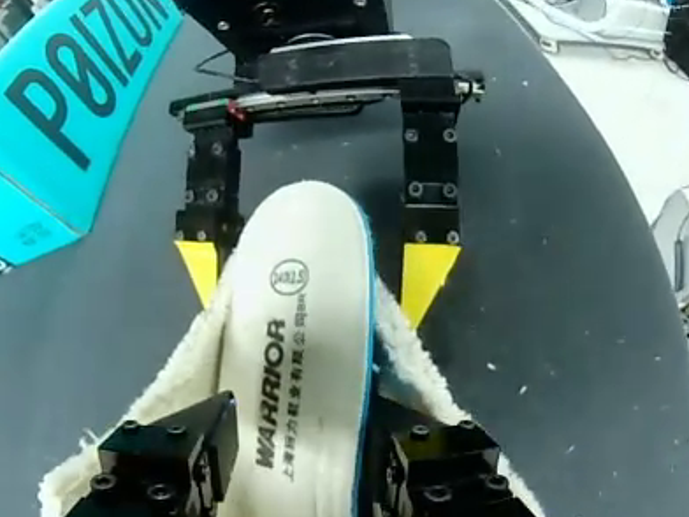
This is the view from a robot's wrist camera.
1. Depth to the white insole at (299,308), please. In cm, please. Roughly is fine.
about 12 cm
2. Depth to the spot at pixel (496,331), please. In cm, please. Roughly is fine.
about 15 cm
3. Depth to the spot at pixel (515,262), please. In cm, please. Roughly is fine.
about 16 cm
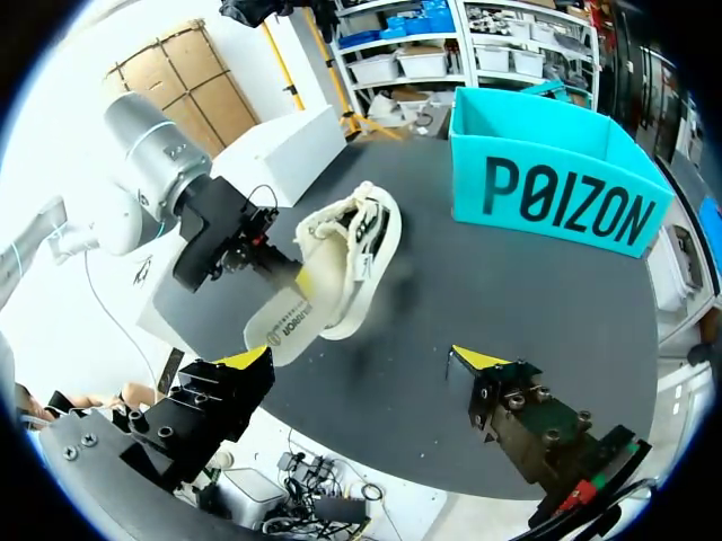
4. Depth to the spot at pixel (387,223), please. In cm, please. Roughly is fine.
about 35 cm
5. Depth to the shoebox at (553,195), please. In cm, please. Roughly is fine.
about 24 cm
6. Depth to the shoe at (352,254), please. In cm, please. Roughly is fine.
about 30 cm
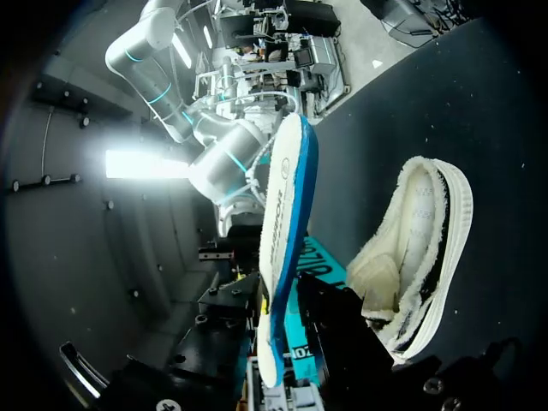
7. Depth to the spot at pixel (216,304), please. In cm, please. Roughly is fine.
about 8 cm
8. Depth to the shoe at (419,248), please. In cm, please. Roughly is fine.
about 16 cm
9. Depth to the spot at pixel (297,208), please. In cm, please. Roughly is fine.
about 7 cm
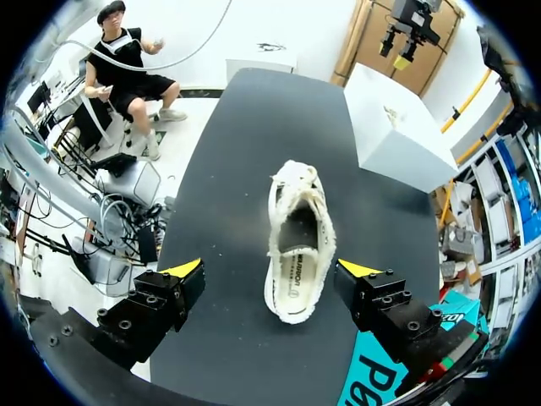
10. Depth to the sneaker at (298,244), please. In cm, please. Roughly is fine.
about 23 cm
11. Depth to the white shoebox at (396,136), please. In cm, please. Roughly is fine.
about 27 cm
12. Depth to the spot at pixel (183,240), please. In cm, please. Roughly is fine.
about 28 cm
